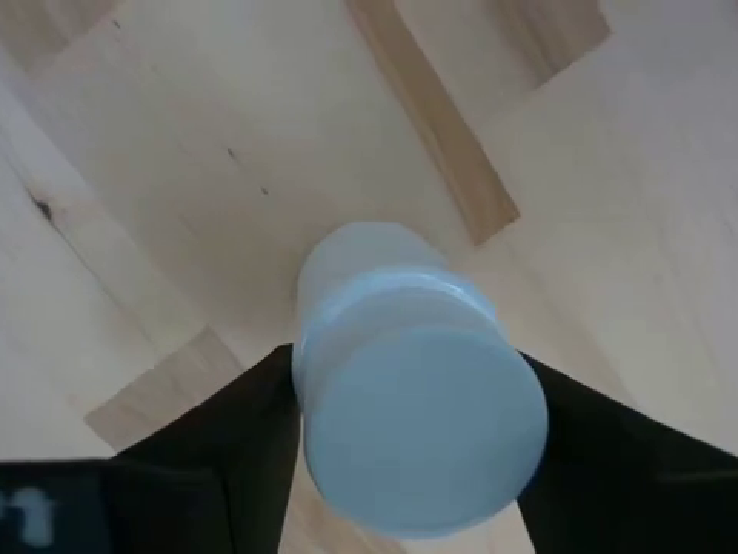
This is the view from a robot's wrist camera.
* **pixel [503, 399] distance to camera:** 7.3 centimeters
* **pixel [76, 293] depth (from camera):** 12.8 centimeters
* **pixel [632, 157] depth value:** 13.6 centimeters
* **pixel [485, 188] depth value:** 13.4 centimeters
* **farthest of pixel [365, 456] and pixel [29, 437]:** pixel [29, 437]
